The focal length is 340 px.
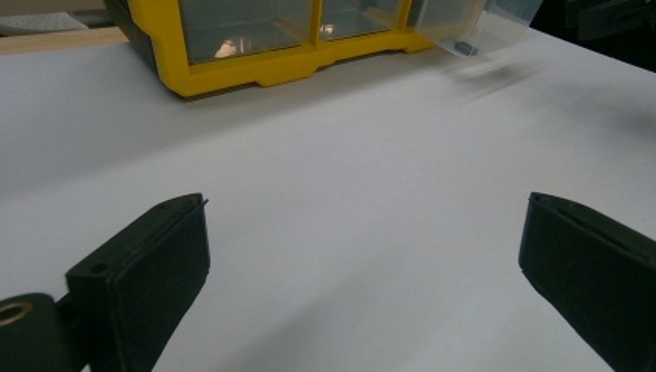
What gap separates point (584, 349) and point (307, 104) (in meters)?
0.233

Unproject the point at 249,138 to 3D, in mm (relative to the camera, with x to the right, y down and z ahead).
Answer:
(-55, -33, 236)

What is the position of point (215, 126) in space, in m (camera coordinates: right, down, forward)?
(-0.081, -0.043, 0.241)

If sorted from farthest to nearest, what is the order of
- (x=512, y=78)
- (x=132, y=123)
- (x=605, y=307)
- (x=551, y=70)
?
(x=551, y=70) > (x=512, y=78) > (x=132, y=123) > (x=605, y=307)

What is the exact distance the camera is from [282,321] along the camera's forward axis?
145 mm

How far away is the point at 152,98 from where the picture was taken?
0.256 m

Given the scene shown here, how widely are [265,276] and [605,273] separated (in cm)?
12.9

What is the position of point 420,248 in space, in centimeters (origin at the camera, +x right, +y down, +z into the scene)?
(5.0, 3.4, 18.4)

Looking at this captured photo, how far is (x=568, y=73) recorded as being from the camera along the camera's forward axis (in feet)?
1.341

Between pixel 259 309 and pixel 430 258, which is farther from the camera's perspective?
pixel 430 258

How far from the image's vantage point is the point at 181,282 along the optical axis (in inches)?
3.02

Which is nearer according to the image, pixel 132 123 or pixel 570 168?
pixel 132 123

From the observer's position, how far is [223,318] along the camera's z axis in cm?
14.3

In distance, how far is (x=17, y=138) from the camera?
0.206 meters

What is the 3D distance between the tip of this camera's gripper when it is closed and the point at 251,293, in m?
0.073

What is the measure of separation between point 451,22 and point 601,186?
0.651ft

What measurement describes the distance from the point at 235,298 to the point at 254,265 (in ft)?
0.060

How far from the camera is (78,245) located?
15.9 centimetres

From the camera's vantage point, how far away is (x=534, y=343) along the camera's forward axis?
0.503 feet

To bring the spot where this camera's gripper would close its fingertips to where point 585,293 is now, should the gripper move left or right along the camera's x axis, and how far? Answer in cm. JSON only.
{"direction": "right", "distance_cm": 4.7}

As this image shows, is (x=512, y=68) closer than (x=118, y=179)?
No

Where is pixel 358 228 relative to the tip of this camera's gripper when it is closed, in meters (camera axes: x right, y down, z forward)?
(0.007, 0.016, 0.076)

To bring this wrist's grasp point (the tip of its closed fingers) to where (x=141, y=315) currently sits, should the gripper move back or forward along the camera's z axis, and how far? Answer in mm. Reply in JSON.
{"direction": "back", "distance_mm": 50}

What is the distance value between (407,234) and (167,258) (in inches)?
5.66

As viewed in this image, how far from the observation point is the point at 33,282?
0.143m

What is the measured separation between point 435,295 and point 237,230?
0.106 meters

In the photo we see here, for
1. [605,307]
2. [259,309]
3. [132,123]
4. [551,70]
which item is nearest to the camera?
[605,307]
